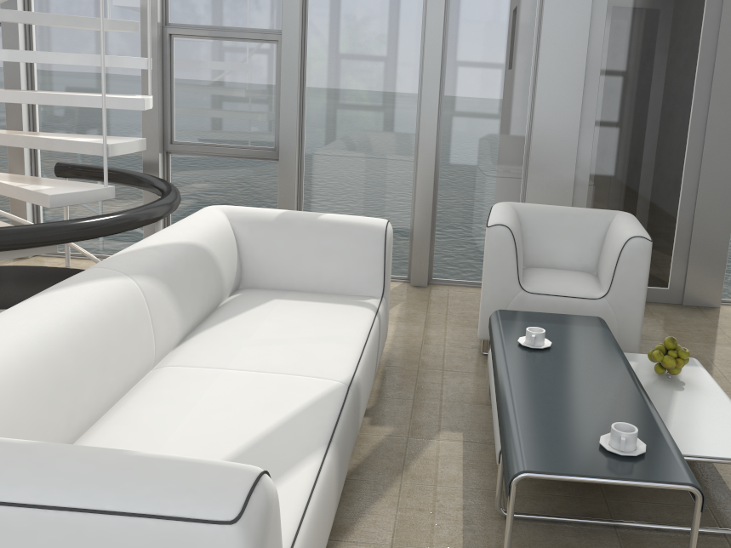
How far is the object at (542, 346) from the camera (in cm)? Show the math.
Edge pixels: (517, 341), (551, 344)
Real span ≈ 13.6 cm
Span in pixels = √((551 - 517)² + (344 - 341)²) = 34 px
Focal length ≈ 750 px
Distance from the camera = focal length × real span / span in pixels = 750 × 13.6 / 34 = 300.0 cm
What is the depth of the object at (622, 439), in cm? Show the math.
Edge pixels: (624, 422), (624, 452)
Real span ≈ 8.7 cm
Span in pixels = 452 - 422 = 30 px
Distance from the camera = focal length × real span / span in pixels = 750 × 8.7 / 30 = 217.5 cm
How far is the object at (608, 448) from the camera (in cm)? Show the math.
Edge pixels: (599, 441), (646, 449)
Real span ≈ 13.8 cm
Span in pixels = √((646 - 599)² + (449 - 441)²) = 48 px
Distance from the camera = focal length × real span / span in pixels = 750 × 13.8 / 48 = 215.6 cm
